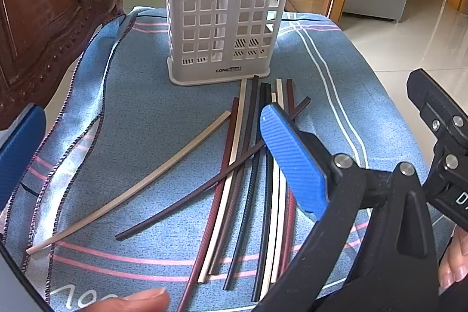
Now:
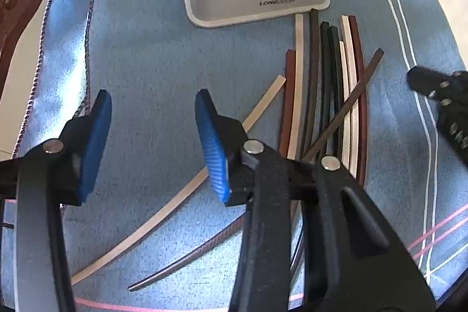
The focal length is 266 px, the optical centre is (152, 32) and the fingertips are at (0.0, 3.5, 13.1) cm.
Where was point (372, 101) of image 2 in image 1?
[298, 127]
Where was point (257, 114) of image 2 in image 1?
[210, 130]
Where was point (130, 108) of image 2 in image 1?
[128, 122]
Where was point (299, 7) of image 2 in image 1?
[245, 74]
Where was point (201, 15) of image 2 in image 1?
[178, 77]
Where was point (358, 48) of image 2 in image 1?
[292, 98]
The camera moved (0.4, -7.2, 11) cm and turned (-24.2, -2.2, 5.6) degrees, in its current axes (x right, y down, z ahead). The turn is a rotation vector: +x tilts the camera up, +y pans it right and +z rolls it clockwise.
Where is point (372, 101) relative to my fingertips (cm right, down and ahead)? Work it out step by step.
Same point in image 1: (298, 127)
Lens distortion: large, but it has little effect on this depth
With the camera's turn undone = (298, 127) rotated by (24.2, 2.2, -5.6) degrees = (308, -3)
Parallax in y = -3 - 101 = -104 px
Pixels from centre = -3 - 32 = -35 px
Depth = (focal length × move down - pixels from centre × move ahead) / parallax = (266 × (-7.2) - (-35) × 11) / (-104) = (-1915.2 - (-385)) / (-104) = -1530.2 / (-104) = 14.7 cm
Right of the camera ≈ 17.1 cm
Down from the camera ≈ 5.4 cm
Offset = (right, down, depth) - fingertips = (17.1, 5.4, 14.7) - (0.0, 3.5, 13.1) = (17.1, 1.9, 1.6) cm
Would closing now pinch that exact spot? no
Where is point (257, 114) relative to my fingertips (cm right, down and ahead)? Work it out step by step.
Same point in image 1: (210, 130)
Lens distortion: large, but it has little effect on this depth
With the camera's turn undone = (210, 130) rotated by (24.2, 2.2, -5.6) degrees = (221, 8)
Parallax in y = 8 - 114 = -106 px
Pixels from centre = 8 - 32 = -24 px
Depth = (focal length × move down - pixels from centre × move ahead) / parallax = (266 × (-7.2) - (-24) × 11) / (-106) = (-1915.2 - (-264)) / (-106) = -1651.2 / (-106) = 15.6 cm
Right of the camera ≈ 6.9 cm
Down from the camera ≈ 5.3 cm
Offset = (right, down, depth) - fingertips = (6.9, 5.3, 15.6) - (0.0, 3.5, 13.1) = (6.9, 1.8, 2.5) cm
Would closing now pinch that exact spot? no
